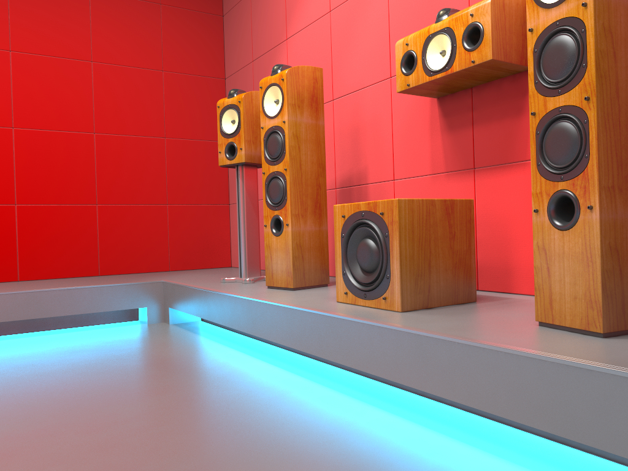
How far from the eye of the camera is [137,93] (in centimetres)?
397

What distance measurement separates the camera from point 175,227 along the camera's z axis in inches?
161

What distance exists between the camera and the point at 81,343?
2.69m

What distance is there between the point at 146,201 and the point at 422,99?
7.65 ft

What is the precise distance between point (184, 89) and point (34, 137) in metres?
1.13

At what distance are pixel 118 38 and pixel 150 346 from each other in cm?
244

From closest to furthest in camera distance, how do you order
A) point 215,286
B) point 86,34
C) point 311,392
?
1. point 311,392
2. point 215,286
3. point 86,34

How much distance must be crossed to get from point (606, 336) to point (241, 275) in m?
2.05

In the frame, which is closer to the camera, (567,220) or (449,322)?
(567,220)

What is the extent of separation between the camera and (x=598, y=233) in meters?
1.24

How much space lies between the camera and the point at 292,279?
2.45 m

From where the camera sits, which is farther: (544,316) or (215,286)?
(215,286)

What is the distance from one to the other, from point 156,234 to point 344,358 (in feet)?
8.87

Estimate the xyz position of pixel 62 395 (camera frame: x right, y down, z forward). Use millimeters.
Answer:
(-830, 528, 1797)

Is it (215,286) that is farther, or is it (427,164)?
(215,286)

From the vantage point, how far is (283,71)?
2.48 metres

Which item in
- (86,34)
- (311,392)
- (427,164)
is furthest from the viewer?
(86,34)

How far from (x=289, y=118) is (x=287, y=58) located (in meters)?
1.20

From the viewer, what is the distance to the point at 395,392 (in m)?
1.71

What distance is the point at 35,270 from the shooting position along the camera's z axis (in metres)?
3.60

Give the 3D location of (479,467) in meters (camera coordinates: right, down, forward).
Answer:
(0.35, 0.49, 1.16)

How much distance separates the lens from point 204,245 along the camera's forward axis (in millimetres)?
4227

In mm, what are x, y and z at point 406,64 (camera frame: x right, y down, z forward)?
(379, -701, 2231)
